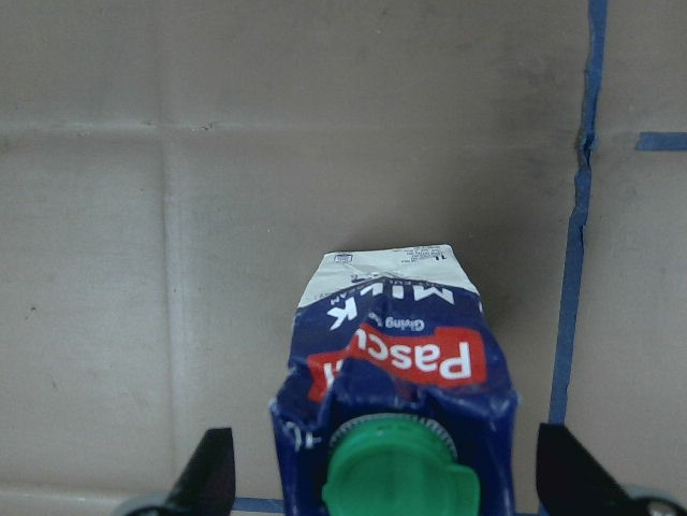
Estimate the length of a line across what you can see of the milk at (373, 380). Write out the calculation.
Actual span ≈ 5.9 cm
Edges: (284, 380), (511, 380)
Span in pixels = 511 - 284 = 227 px
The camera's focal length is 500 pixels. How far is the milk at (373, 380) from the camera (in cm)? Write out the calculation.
Depth = focal length · actual span / span in pixels = 500 · 5.9 / 227 = 13.0 cm
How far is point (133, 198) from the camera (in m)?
0.298
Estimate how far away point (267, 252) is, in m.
0.298
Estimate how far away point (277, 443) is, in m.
0.120
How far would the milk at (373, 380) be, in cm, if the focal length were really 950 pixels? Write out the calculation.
Depth = focal length · actual span / span in pixels = 950 · 5.9 / 227 = 24.7 cm
